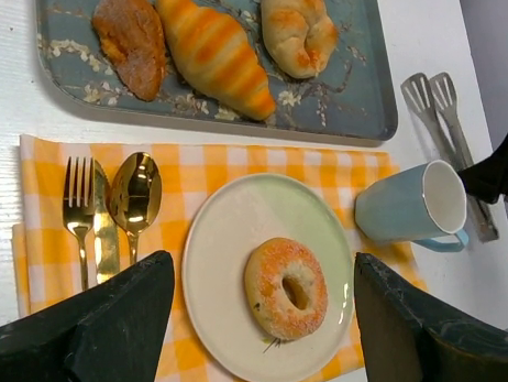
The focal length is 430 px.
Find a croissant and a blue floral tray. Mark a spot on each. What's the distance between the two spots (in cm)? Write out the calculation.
Croissant: at (213, 55), depth ~ 39.8 cm
Blue floral tray: at (348, 101), depth ~ 56.7 cm
Offset across the image ~ 15.1 cm
Depth offset = 56.7 - 39.8 = 16.9 cm
Total distance = sqrt(offset across the image**2 + depth offset**2) = sqrt(15.1**2 + 16.9**2) = 22.7 cm
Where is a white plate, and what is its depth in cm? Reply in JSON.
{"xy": [257, 208], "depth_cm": 44.3}
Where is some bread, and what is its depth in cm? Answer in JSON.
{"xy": [299, 28], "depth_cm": 47.8}
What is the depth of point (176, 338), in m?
0.370
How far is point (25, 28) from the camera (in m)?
0.352
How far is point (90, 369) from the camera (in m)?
0.084
